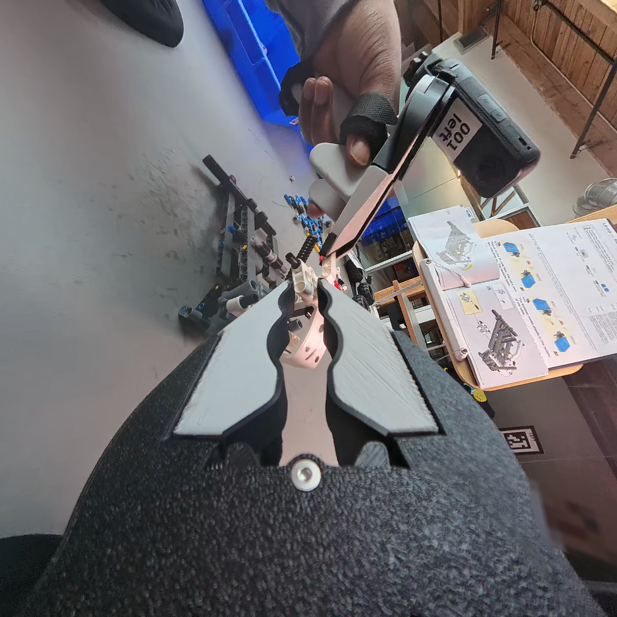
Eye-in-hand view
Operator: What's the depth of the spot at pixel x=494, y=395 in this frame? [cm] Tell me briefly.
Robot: Estimated at 320.9 cm.
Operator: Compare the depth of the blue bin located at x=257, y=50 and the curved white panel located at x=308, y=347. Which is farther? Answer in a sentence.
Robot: The blue bin, it's more distant.
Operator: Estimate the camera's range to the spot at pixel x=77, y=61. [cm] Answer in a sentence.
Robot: Its depth is about 16.4 cm.
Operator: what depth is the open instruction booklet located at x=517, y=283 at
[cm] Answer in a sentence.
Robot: Its depth is about 52.4 cm.
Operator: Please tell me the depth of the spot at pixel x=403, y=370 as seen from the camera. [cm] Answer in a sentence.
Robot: It's 8.0 cm away.
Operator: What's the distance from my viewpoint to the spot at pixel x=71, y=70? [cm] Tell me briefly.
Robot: Maybe 15.8 cm.
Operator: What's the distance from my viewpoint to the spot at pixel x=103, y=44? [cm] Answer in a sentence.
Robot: The spot at pixel x=103, y=44 sits about 18.7 cm away.
